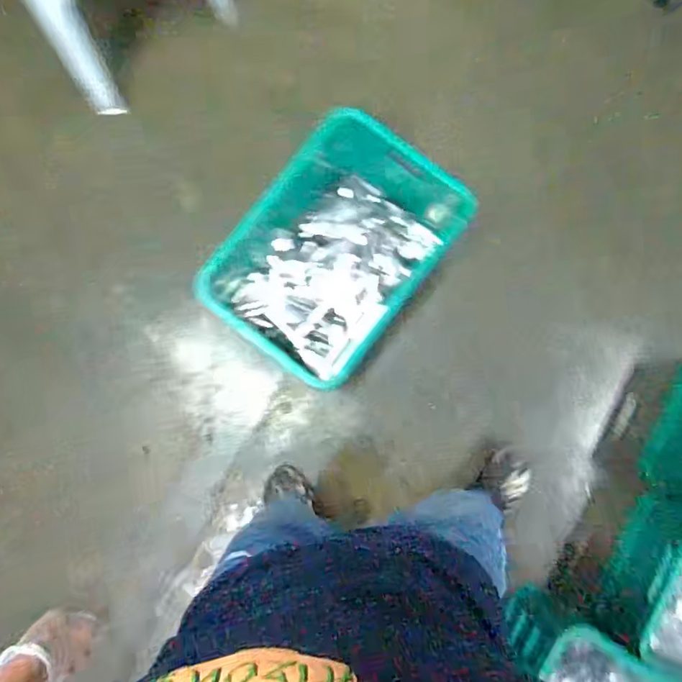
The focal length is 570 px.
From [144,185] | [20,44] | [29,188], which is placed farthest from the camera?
[144,185]

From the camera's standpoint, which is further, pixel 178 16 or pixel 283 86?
pixel 283 86

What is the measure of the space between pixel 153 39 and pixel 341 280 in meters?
0.797

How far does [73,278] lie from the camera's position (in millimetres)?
1620

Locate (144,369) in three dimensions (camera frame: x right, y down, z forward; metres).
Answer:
(-0.579, 0.084, 1.670)

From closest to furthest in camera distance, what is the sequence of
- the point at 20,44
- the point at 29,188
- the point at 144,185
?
the point at 20,44 < the point at 29,188 < the point at 144,185

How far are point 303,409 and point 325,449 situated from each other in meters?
0.126

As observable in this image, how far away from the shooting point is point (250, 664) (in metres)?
0.262

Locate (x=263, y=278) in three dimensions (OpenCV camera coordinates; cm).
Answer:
(-19.1, -15.6, 140.0)

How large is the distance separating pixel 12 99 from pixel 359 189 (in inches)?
35.06

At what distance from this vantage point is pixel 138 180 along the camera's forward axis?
1.659 metres

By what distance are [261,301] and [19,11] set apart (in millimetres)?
874

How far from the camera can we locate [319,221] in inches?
58.27

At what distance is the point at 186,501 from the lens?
5.030 feet

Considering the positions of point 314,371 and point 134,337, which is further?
point 134,337

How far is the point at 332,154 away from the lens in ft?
4.586

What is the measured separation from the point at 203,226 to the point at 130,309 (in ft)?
1.115

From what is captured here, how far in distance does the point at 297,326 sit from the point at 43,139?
2.739 ft

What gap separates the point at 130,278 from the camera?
1700mm

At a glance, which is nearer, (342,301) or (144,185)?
(342,301)

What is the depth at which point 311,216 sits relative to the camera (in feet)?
4.841

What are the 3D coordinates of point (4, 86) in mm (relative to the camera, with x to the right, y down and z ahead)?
(-823, -622, 1384)

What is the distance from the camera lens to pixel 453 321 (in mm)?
1309
